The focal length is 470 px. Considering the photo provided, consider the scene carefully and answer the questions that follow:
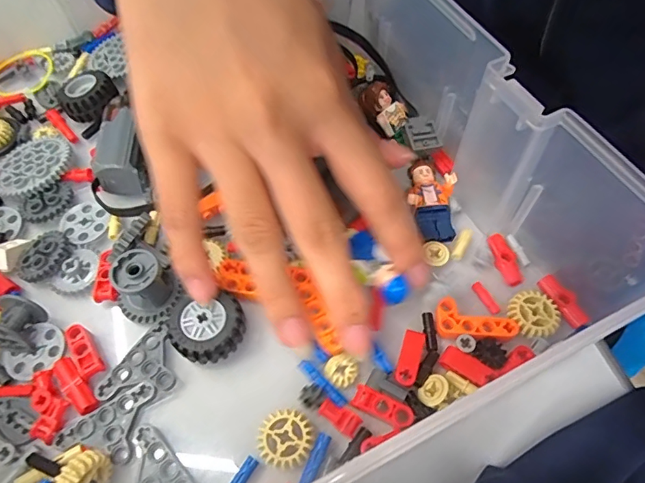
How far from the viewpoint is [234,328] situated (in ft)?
0.603

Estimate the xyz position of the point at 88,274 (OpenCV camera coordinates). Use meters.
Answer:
(-0.105, 0.015, 0.211)

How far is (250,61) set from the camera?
0.155 metres

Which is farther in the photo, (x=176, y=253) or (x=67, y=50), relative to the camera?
(x=67, y=50)

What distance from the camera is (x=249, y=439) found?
0.176 meters

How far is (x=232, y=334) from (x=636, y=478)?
14.0 cm

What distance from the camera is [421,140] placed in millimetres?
232

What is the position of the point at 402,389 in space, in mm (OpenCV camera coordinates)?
(30, 56, 177)

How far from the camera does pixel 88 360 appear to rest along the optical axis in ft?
0.618

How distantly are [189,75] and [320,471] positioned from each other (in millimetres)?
146

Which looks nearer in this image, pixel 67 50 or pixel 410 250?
pixel 410 250

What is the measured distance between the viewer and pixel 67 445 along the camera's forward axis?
0.576 ft

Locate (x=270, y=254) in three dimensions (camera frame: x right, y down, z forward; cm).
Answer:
(-1.9, 0.5, 17.0)

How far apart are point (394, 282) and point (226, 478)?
0.316 ft

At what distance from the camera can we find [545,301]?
0.630 feet

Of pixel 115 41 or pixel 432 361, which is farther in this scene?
pixel 115 41

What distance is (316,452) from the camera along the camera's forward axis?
0.168m

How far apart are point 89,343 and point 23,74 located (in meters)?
0.194

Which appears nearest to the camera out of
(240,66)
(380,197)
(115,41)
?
(240,66)

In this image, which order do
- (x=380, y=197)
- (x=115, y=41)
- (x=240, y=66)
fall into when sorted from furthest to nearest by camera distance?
1. (x=115, y=41)
2. (x=380, y=197)
3. (x=240, y=66)

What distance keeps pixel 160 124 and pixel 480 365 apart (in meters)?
0.150

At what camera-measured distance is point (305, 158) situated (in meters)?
0.164

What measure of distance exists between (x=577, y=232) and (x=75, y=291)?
0.225 meters
